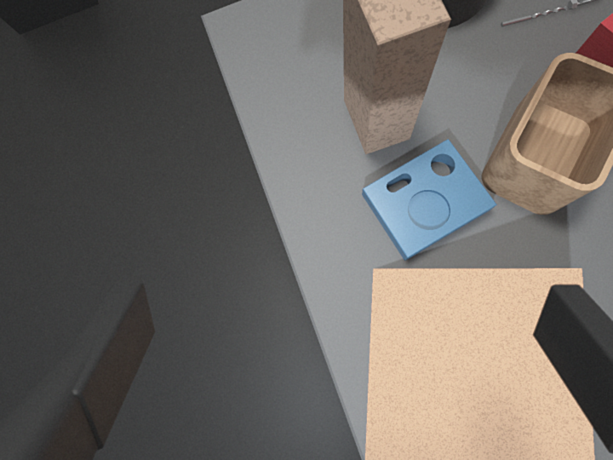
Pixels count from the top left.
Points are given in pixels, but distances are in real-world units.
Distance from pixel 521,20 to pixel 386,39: 20.1 cm
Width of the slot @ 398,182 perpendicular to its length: 0.9 cm
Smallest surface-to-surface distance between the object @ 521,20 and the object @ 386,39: 10.2 cm
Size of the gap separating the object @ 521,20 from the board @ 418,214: 11.1 cm
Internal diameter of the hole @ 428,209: 2.9 cm
